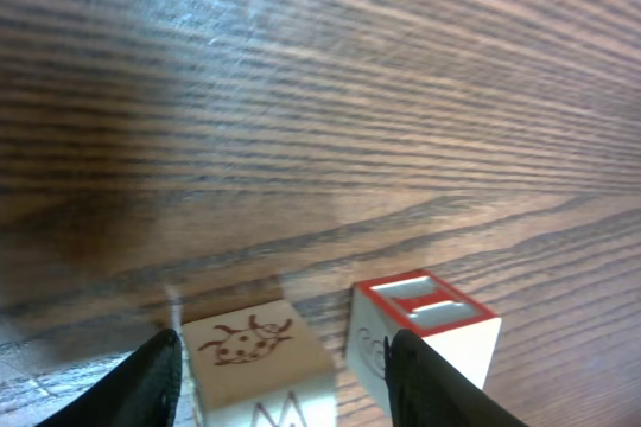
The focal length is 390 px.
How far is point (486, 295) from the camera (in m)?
0.151
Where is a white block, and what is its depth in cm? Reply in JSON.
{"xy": [264, 374], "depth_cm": 8.3}
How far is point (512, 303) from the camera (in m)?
0.160
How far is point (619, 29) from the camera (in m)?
0.132
